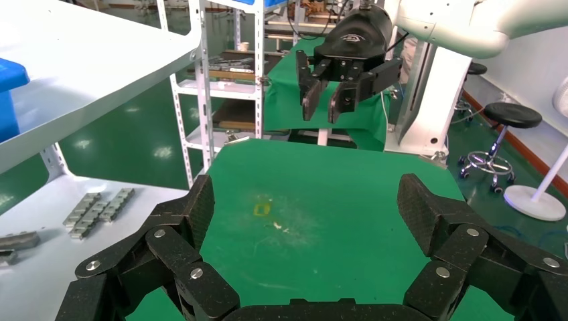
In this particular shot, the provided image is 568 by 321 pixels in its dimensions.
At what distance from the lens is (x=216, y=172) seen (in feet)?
2.291

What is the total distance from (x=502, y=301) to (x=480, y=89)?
3.832 m

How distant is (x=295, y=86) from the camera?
1377mm

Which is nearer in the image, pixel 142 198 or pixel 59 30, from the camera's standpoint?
pixel 59 30

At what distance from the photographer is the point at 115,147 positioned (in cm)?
233.2

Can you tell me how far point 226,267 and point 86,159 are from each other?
2.211 m

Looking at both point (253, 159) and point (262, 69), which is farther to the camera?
point (262, 69)

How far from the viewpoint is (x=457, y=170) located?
227.4 centimetres

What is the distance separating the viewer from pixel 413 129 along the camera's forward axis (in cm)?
205.8

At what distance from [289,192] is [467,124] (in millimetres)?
3033

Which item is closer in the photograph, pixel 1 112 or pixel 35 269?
pixel 1 112

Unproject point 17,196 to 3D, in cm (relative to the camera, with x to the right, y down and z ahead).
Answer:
(-168.1, 20.3, 181.8)

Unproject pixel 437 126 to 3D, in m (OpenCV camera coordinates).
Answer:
(1.040, -0.260, 1.981)

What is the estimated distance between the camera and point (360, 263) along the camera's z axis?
500 millimetres

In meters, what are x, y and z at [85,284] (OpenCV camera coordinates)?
(-0.058, 0.035, 0.084)

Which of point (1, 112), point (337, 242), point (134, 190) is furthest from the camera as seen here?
point (134, 190)

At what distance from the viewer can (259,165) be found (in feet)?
2.404

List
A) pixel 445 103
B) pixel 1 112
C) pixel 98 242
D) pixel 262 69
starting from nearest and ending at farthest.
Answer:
pixel 1 112 < pixel 98 242 < pixel 262 69 < pixel 445 103

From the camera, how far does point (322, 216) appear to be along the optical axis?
0.591 metres

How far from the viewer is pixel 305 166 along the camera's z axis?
0.739 meters

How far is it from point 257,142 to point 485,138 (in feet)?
9.109

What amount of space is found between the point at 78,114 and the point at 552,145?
300.4cm

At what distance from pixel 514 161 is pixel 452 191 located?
2357 mm
